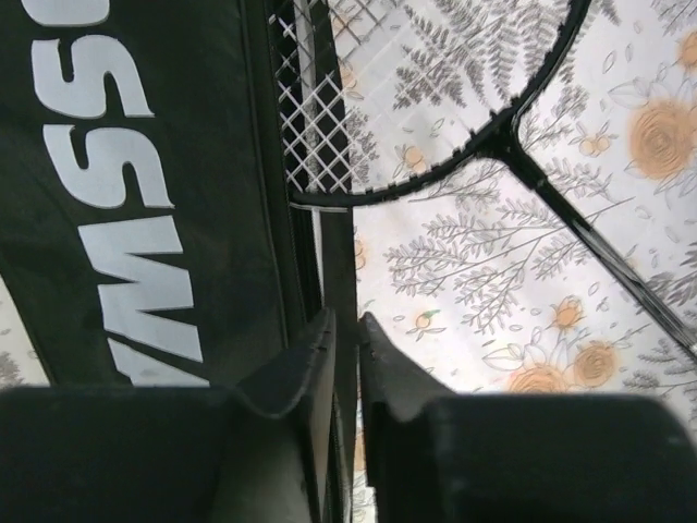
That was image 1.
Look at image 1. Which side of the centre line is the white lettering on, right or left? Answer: left
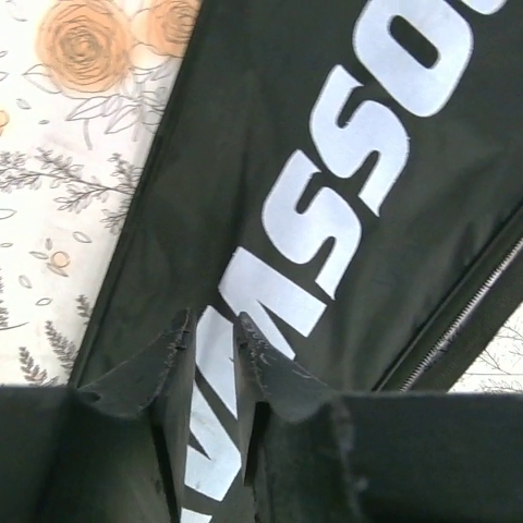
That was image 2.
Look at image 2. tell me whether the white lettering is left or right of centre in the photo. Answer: right
